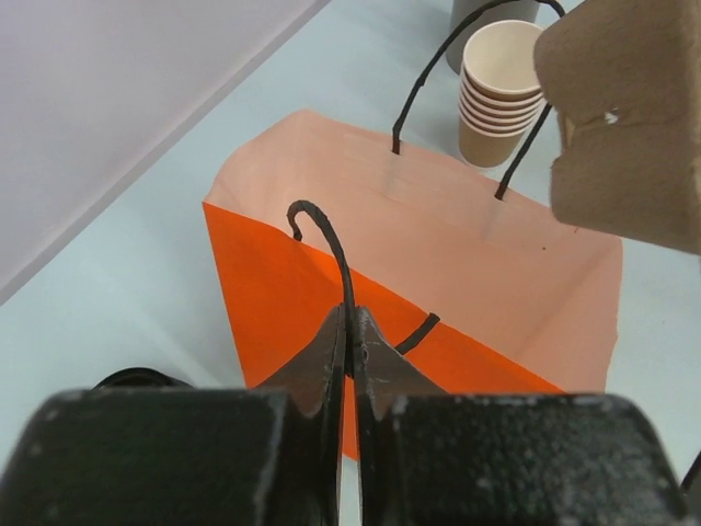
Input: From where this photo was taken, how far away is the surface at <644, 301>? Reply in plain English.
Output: The z-distance from the camera to the surface at <644, 301> is 46.1 centimeters.
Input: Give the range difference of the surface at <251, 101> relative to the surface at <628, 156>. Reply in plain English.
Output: Depth-wise, the surface at <251, 101> exceeds the surface at <628, 156> by 49.1 centimeters.
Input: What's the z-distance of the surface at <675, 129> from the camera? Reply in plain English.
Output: In this image, the depth of the surface at <675, 129> is roughly 10.1 centimeters.
